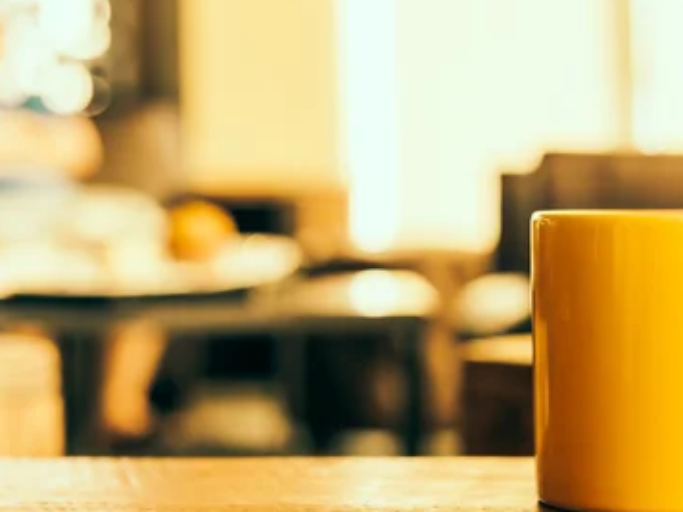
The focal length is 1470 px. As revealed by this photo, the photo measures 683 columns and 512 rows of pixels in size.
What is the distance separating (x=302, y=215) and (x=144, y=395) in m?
0.66

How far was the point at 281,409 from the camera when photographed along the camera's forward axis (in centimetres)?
385

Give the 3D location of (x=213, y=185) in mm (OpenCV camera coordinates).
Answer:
(-406, -227, 4713)

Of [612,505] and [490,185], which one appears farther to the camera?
[490,185]

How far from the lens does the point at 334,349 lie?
3.56 metres

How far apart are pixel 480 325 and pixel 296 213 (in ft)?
4.53

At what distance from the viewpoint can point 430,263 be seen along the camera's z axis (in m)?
3.38

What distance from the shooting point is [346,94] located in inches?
192

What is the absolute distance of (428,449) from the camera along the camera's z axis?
3.39 metres

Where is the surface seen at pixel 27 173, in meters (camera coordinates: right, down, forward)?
(-0.77, -0.20, 3.66)

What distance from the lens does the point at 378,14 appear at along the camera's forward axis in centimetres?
488

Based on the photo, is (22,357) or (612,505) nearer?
(612,505)

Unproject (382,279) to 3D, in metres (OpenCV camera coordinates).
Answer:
(0.09, 0.05, 3.20)

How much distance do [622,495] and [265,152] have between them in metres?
4.37

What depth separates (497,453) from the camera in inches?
49.8

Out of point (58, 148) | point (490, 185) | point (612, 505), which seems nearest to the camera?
point (612, 505)

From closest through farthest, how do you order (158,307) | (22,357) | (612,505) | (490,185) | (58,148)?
(612,505), (22,357), (158,307), (58,148), (490,185)

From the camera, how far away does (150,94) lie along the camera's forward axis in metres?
4.89

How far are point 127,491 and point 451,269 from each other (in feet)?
9.23

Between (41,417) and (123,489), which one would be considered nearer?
(123,489)

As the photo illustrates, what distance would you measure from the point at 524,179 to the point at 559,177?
10 centimetres

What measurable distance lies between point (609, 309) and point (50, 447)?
142cm

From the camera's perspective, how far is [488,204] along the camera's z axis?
4842 millimetres
